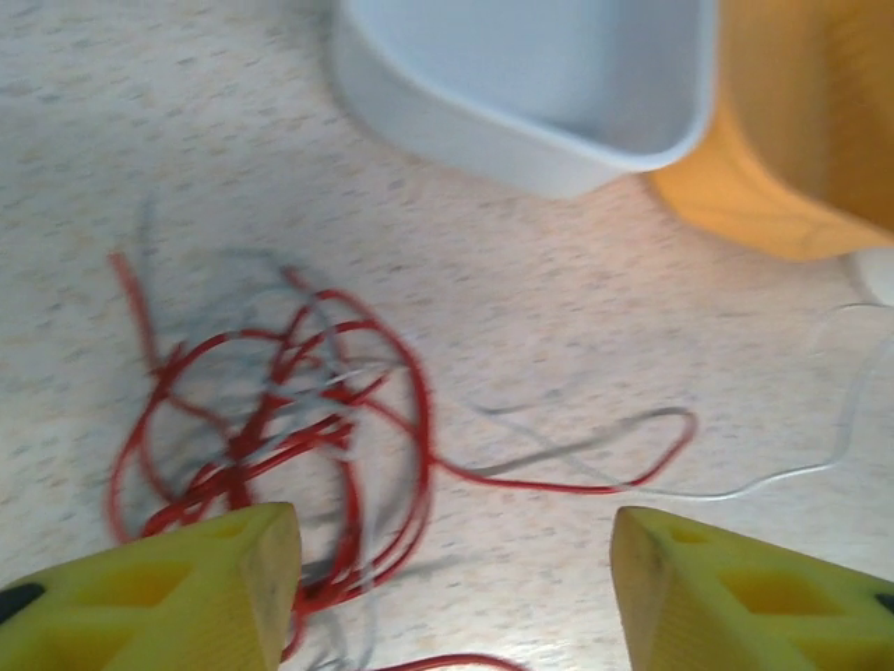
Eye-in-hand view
What's the horizontal offset of the small white bin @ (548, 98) from the tool tip in this view?
46 mm right

Please estimate how far the small white bin lies ahead of the gripper tips along its pointing axis.
approximately 236 mm

